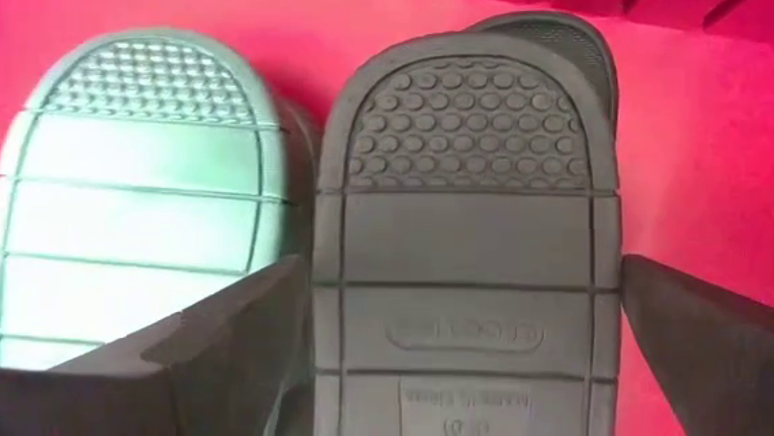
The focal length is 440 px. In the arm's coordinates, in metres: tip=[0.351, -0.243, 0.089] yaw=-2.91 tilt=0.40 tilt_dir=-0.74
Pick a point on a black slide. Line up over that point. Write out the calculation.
Black slide: at (465, 191)
Spot straight below the gripper: (471, 268)
Offset right in the image ≈ -0.001 m
Offset up in the image ≈ 0.020 m
Image right, in the arm's axes = (cos(yaw), sin(yaw)) = (cos(-2.91), sin(-2.91)) = (-0.973, -0.230)
Image up, in the arm's axes = (-sin(yaw), cos(yaw)) = (0.230, -0.973)
Move = offset right × image right + offset up × image up = -0.001 × (-0.973, -0.230) + 0.020 × (0.230, -0.973) = (0.006, -0.019) m
New position = tip + move = (0.351, -0.243) + (0.006, -0.019) = (0.357, -0.262) m
Length of the move = √(0.006² + (-0.019)²) = 0.01992 m
Already lined up (within 0.02 m)? 0.01992 < 0.02, so yes
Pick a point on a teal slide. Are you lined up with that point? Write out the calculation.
Teal slide: at (139, 179)
Spot straight below the gripper: (471, 268)
Offset right in the image ≈ -0.114 m
Offset up in the image ≈ 0.023 m
Image right, in the arm's axes = (cos(yaw), sin(yaw)) = (cos(-2.91), sin(-2.91)) = (-0.973, -0.230)
Image up, in the arm's axes = (-sin(yaw), cos(yaw)) = (0.230, -0.973)
Move = offset right × image right + offset up × image up = -0.114 × (-0.973, -0.230) + 0.023 × (0.230, -0.973) = (0.116, 0.004) m
New position = tip + move = (0.351, -0.243) + (0.116, 0.004) = (0.467, -0.239) m
Length of the move = √(0.116² + 0.004²) = 0.116 m
Lined up (within 0.02 m)? 0.116 ≥ 0.02, so no
